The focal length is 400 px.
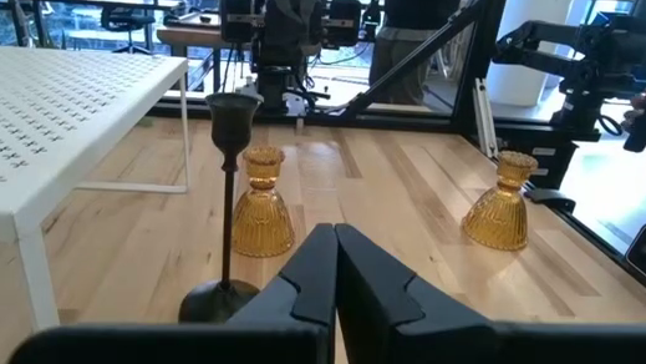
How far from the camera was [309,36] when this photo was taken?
573 mm

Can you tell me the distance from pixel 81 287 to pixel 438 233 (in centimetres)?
36.0

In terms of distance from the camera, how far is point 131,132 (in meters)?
0.637

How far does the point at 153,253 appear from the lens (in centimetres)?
37.1

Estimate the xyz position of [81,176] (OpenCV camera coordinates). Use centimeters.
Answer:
(-11.5, -0.3, 18.5)

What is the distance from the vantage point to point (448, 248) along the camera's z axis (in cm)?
44.0

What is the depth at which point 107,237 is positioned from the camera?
38.4 cm

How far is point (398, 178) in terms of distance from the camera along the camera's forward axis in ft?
1.931

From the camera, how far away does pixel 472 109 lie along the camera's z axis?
0.777 metres

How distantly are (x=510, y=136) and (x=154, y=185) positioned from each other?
2.227 ft

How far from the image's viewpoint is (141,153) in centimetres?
56.6

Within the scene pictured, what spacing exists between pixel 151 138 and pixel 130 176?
137 mm

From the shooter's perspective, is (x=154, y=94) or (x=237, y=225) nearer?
(x=154, y=94)

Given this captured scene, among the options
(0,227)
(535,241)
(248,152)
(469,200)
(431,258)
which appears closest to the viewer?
(0,227)

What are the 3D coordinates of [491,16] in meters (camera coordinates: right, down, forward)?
(0.290, -0.286, 0.708)

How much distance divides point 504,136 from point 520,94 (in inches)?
143.41

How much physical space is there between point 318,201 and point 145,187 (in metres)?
0.212

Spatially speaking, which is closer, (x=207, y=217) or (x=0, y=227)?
(x=0, y=227)

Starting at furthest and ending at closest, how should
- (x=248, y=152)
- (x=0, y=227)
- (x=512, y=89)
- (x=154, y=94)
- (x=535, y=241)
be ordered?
(x=512, y=89) → (x=535, y=241) → (x=248, y=152) → (x=154, y=94) → (x=0, y=227)

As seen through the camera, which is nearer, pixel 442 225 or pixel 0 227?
pixel 0 227

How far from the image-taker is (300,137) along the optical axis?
69.8 centimetres

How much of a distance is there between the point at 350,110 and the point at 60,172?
642 millimetres

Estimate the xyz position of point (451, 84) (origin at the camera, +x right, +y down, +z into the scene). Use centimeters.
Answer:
(25.3, -19.4, 81.1)
